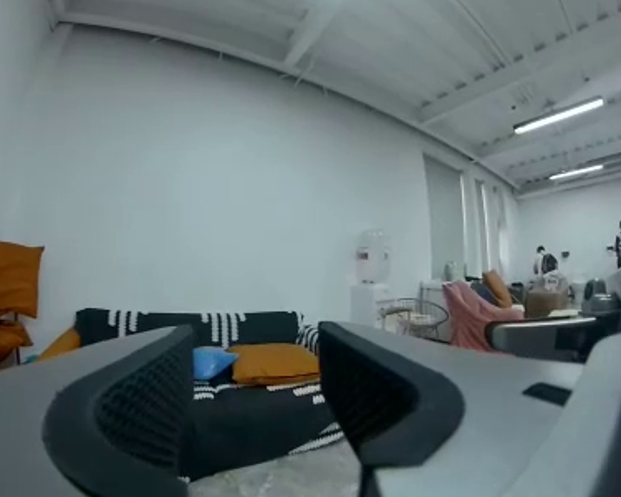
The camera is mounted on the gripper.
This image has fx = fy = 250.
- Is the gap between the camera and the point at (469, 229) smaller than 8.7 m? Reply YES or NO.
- YES
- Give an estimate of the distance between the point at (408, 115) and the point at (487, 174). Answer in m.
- 2.89 m
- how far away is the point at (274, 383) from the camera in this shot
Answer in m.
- 1.20 m
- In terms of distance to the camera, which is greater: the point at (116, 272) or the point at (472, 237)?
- the point at (472, 237)
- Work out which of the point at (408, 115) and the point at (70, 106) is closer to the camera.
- the point at (70, 106)
